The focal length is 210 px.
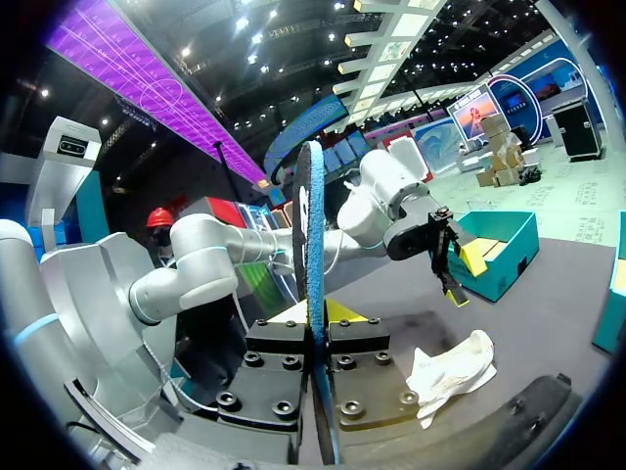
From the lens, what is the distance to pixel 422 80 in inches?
247.53

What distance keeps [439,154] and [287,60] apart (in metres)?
6.288

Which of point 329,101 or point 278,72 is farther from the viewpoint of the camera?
point 329,101

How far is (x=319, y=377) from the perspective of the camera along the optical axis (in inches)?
3.49

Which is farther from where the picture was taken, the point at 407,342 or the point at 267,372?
the point at 407,342

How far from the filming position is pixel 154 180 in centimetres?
566.0

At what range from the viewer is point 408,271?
0.882 m

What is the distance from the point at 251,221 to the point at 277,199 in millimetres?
1537

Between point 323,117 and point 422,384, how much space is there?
26.009 feet

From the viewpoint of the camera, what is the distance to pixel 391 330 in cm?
57.1

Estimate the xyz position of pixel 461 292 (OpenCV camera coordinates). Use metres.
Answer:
(0.220, 0.102, 0.250)

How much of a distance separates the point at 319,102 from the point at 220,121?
3.658m

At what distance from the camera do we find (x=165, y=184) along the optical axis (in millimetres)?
5887

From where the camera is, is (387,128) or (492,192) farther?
(387,128)

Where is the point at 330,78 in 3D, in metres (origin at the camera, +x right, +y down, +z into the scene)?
(0.448, -5.207, 6.055)

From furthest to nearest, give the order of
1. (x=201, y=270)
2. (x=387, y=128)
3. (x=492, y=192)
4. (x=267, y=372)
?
1. (x=387, y=128)
2. (x=492, y=192)
3. (x=201, y=270)
4. (x=267, y=372)

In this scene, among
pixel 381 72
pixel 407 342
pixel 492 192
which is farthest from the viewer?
pixel 381 72

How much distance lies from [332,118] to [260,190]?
3.885 m

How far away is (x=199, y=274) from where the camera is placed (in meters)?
0.352

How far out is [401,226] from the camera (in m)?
0.297

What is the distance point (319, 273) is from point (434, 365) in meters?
0.302

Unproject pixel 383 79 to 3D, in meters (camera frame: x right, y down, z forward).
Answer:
(2.562, -5.615, 6.286)

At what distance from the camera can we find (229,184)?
7.308 meters
